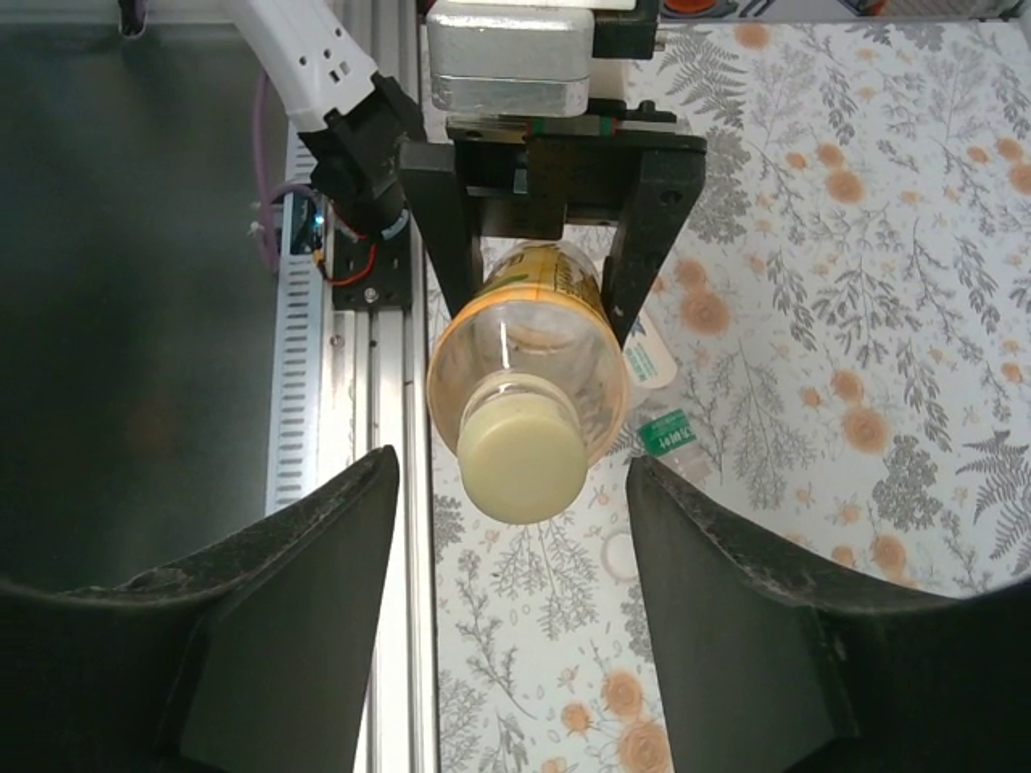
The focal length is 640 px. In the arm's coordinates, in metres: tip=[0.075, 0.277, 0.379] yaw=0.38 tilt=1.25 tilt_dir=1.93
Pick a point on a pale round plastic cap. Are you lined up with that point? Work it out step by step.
Pale round plastic cap: pixel (524, 466)
Going straight down, the gripper lands at: (511, 465)
Error right in the picture ≈ 0.003 m
Error up in the picture ≈ -0.001 m
Picture right, in the arm's axes = (cos(yaw), sin(yaw)) = (cos(0.38), sin(0.38)) = (0.929, 0.371)
Picture up, in the arm's axes = (-sin(yaw), cos(yaw)) = (-0.371, 0.929)
Move = error right × picture right + error up × picture up = 0.003 × (0.929, 0.371) + (-0.001) × (-0.371, 0.929) = (0.003, 0.000) m
Goal = tip + move = (0.075, 0.277) + (0.003, 0.000) = (0.078, 0.277) m
Distance to move = √(0.003² + 0.000²) = 0.003 m
Lined up (within 0.02 m)? 0.003 < 0.02, so yes
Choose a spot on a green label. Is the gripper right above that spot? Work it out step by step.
Green label: pixel (667, 434)
Going straight down, the gripper lands at: (511, 465)
Error right in the picture ≈ 0.139 m
Error up in the picture ≈ 0.113 m
Picture right, in the arm's axes = (cos(yaw), sin(yaw)) = (cos(0.38), sin(0.38)) = (0.929, 0.371)
Picture up, in the arm's axes = (-sin(yaw), cos(yaw)) = (-0.371, 0.929)
Move = error right × picture right + error up × picture up = 0.139 × (0.929, 0.371) + 0.113 × (-0.371, 0.929) = (0.087, 0.157) m
Goal = tip + move = (0.075, 0.277) + (0.087, 0.157) = (0.162, 0.434) m
Distance to move = √(0.087² + 0.157²) = 0.179 m
Lined up (within 0.02 m)? 0.179 ≥ 0.02, so no
